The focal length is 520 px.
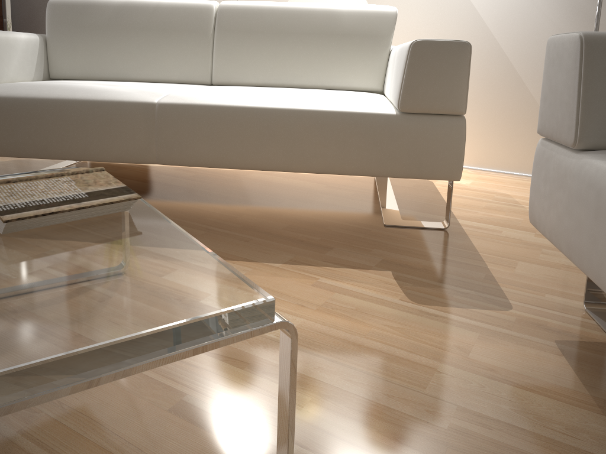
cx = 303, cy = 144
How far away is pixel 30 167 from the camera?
2278 mm

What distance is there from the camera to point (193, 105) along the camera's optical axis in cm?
149

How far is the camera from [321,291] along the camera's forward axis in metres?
1.16

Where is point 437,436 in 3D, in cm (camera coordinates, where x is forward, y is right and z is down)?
(72, 19, 41)

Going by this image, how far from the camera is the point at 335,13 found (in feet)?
6.75

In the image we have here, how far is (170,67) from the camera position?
2.09 m

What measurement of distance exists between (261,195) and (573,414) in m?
1.32

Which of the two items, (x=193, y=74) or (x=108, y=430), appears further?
(x=193, y=74)

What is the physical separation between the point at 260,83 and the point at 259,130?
0.63m

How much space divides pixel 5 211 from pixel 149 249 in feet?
0.72

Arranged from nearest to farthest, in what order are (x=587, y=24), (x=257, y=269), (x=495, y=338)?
(x=495, y=338) → (x=257, y=269) → (x=587, y=24)

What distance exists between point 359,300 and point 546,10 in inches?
70.8

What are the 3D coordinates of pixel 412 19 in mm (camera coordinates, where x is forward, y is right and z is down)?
(2630, 557, -635)

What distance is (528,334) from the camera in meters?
1.01

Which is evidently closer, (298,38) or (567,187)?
(567,187)

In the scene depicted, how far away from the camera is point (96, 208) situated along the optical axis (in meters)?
0.81

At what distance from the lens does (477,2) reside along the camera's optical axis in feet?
8.09

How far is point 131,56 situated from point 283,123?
95cm

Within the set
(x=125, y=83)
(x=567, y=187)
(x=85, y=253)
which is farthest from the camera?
(x=125, y=83)

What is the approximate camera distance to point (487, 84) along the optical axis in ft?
8.15

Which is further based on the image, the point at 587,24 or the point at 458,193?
the point at 587,24

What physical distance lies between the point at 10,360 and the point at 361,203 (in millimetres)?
1513

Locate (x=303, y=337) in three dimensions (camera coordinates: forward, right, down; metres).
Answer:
(0.97, 0.00, 0.36)
